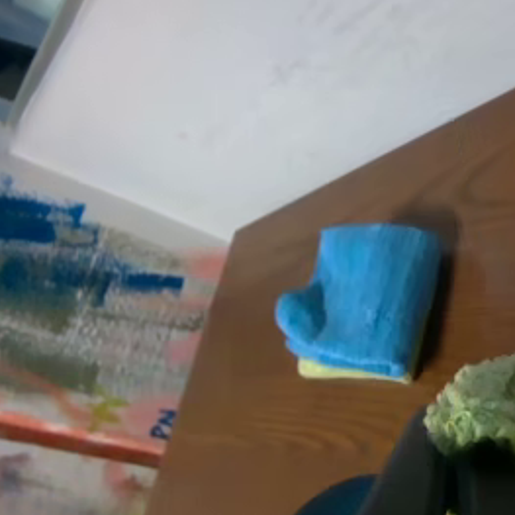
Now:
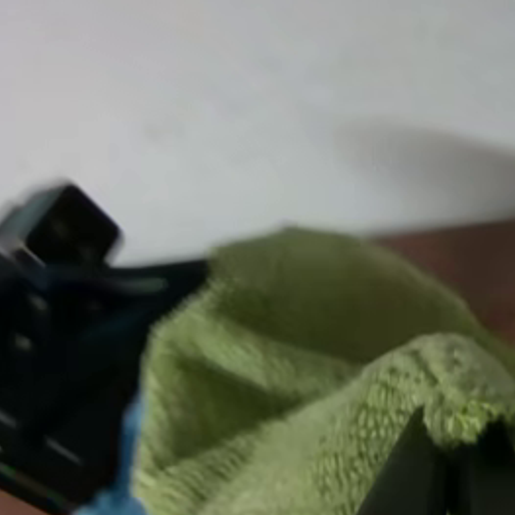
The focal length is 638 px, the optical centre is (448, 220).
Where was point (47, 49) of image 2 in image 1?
[195, 18]
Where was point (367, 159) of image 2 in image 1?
[455, 42]
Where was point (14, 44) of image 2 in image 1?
[170, 20]
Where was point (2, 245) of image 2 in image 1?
moved
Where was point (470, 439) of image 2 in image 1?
on the gripper
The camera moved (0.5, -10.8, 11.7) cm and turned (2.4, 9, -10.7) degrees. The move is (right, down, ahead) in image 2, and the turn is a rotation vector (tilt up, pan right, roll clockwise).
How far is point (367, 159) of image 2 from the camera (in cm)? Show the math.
In image 1: (455, 42)
Lens distortion: small
Without the rotation = (455, 42) rotated by (-2.4, -9, 10.7) degrees = (386, 64)
Parallax in y = 64 - 159 = -95 px
Pixels from centre = 64 - 220 = -156 px
Depth = (focal length * move down - pixels from centre * move ahead) / parallax = (638 * (-10.8) - (-156) * 11.7) / (-95) = (-6890.4 - (-1825.2)) / (-95) = -5065.2 / (-95) = 53.3 cm
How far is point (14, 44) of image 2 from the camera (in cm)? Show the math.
In image 1: (170, 20)
Lens distortion: too large to triangulate
Depth by eye ~ 56.7 cm
